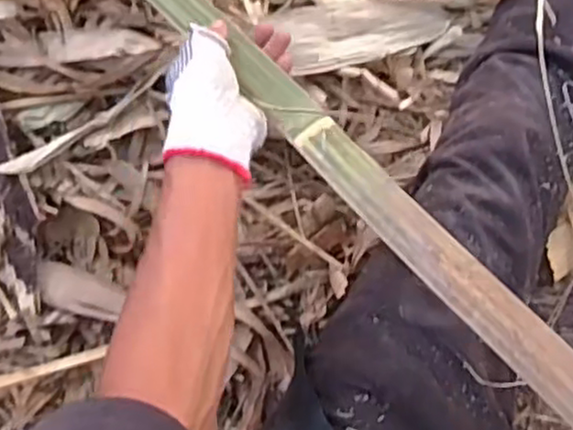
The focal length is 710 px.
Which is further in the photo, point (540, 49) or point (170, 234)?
point (540, 49)

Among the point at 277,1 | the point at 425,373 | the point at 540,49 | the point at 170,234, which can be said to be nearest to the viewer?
the point at 170,234

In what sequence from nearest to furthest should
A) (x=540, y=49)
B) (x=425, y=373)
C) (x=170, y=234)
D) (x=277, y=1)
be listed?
(x=170, y=234) → (x=425, y=373) → (x=540, y=49) → (x=277, y=1)

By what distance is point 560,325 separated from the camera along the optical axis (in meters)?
0.699

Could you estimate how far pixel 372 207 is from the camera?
0.530 metres

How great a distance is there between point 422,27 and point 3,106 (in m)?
0.412

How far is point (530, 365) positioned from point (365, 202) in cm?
16.7

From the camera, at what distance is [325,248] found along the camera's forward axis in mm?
684

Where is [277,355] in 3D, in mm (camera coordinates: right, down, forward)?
(-6, 136, 699)

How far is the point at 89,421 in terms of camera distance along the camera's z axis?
0.365 metres

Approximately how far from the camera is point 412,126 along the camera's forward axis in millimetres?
730

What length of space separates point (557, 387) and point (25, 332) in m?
0.467

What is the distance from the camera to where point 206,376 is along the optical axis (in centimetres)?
45.8

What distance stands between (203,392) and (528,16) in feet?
1.613

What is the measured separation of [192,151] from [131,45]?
21.7 centimetres

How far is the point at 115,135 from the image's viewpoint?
2.253 ft

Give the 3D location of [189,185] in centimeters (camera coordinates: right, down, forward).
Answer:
(-6.6, -2.1, 50.6)

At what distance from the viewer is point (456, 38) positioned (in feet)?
2.408

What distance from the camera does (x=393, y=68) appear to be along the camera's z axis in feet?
2.382

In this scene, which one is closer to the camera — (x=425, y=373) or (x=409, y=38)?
(x=425, y=373)

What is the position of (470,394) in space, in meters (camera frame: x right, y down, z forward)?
(0.150, 0.145, 0.564)

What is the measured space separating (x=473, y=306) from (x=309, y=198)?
251 mm
